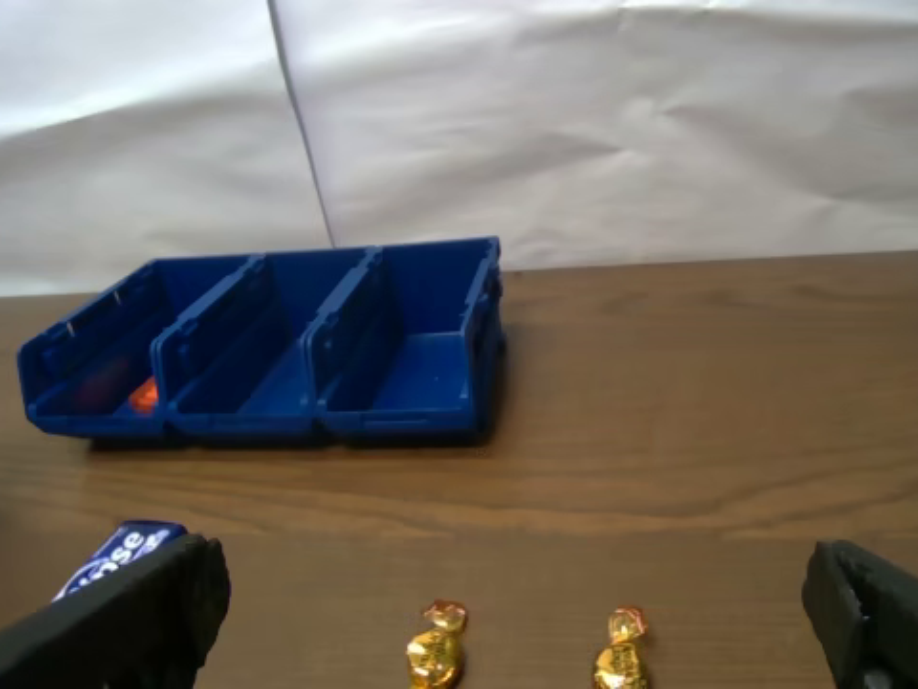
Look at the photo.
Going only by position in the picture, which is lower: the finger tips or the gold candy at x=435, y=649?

The gold candy at x=435, y=649 is lower in the picture.

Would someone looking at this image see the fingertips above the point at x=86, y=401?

No.

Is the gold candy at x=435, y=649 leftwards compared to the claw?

Yes

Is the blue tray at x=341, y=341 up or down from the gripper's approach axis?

You'd move down.

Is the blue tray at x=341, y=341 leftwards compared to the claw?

Yes

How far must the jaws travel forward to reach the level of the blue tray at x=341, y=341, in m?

0.281m along the approach axis.

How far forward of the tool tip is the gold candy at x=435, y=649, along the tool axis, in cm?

The gold candy at x=435, y=649: 9.7cm.

